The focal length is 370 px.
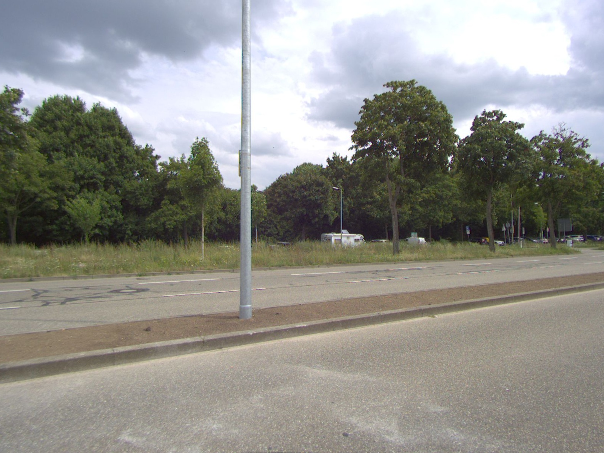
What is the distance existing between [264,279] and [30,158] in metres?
26.7

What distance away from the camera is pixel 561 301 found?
330 inches

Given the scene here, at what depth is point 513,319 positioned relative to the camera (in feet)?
21.5

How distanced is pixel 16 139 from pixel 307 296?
46.2 feet

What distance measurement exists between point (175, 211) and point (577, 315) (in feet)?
108

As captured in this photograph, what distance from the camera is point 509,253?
31.7 meters

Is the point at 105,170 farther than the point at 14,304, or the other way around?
the point at 105,170

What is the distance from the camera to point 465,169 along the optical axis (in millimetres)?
32347

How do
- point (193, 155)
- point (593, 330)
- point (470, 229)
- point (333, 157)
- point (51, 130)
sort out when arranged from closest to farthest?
point (593, 330)
point (193, 155)
point (51, 130)
point (333, 157)
point (470, 229)

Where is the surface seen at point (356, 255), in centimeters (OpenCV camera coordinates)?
(334, 173, 2297)

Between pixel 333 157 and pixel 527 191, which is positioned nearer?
pixel 527 191

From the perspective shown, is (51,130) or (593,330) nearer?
(593,330)

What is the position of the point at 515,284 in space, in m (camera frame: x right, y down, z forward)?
(5.54, 1.44, 9.99)

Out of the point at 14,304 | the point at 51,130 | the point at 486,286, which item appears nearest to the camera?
the point at 14,304

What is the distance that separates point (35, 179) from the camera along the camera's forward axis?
1080 inches

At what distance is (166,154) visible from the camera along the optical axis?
117 feet

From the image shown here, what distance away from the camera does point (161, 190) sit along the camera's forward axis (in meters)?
38.8

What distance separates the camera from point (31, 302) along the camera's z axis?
26.2 feet

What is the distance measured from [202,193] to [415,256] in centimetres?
1473

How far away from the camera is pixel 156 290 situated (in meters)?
9.94

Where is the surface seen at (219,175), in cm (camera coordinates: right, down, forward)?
(-411, -242, 1827)

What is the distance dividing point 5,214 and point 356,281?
107ft

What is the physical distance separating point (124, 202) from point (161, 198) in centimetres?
431
